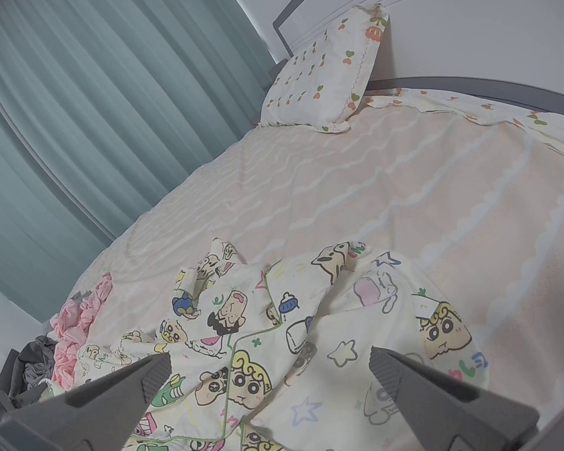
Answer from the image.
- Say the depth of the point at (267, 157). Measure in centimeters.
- Maybe 60.1 cm.
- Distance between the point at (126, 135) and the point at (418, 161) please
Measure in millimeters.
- Estimated: 1531 mm.
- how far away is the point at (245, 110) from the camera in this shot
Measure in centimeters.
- It's 142.0 cm away.
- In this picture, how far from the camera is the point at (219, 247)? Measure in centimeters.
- About 34.4 cm from the camera.
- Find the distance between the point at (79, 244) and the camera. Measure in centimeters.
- Around 124.7 cm.
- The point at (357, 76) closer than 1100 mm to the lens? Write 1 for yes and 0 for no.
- 1
